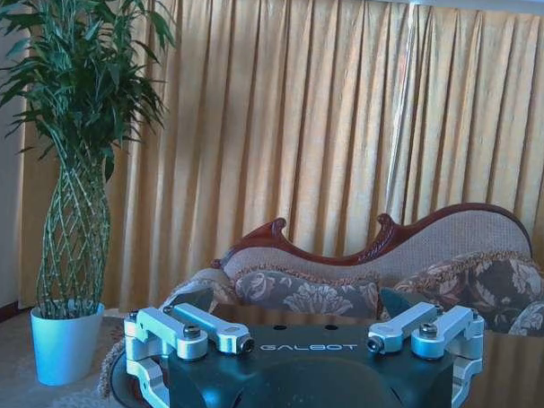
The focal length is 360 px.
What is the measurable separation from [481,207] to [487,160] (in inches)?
29.29

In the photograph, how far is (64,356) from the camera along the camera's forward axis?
1.708 meters

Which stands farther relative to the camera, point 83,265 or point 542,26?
point 542,26

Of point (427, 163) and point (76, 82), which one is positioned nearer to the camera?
point (76, 82)

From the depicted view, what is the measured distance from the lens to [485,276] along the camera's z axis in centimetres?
158.0

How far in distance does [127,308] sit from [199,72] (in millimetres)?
1675

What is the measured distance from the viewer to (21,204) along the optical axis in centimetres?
244.5

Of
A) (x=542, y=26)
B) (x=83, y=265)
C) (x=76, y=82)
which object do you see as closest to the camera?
(x=76, y=82)

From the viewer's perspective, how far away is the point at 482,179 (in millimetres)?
2396

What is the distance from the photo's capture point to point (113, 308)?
250.7cm

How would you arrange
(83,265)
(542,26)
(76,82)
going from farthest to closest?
(542,26) > (83,265) > (76,82)

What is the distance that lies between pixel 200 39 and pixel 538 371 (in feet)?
8.146

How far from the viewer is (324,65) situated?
2375 mm

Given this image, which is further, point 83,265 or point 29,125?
point 29,125

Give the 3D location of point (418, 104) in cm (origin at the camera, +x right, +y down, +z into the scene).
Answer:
(99.4, -67.5, 237.6)

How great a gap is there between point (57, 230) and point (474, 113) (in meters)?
2.634

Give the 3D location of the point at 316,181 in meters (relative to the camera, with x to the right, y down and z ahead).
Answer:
(0.302, -0.151, 2.397)

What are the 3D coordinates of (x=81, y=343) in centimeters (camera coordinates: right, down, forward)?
(-95.1, 69.9, 175.2)

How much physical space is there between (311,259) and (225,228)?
81.4cm

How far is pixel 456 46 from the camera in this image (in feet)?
7.770

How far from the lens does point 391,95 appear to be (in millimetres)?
2363

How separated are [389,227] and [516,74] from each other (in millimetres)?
1504

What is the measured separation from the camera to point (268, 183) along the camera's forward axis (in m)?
2.424
